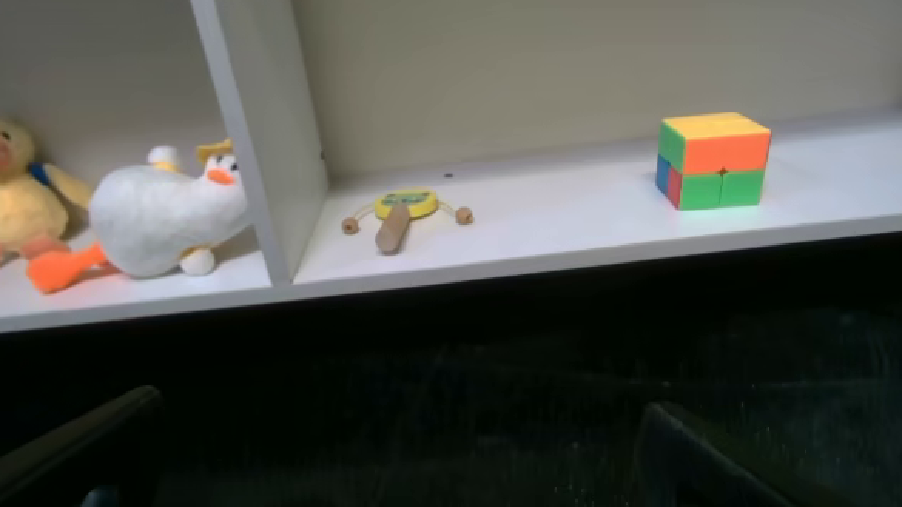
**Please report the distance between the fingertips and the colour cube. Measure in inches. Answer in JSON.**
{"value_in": 12.2}

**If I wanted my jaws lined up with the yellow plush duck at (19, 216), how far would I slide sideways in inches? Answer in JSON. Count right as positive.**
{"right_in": -12.7}

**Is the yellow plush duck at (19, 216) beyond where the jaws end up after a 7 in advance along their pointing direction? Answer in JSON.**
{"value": true}

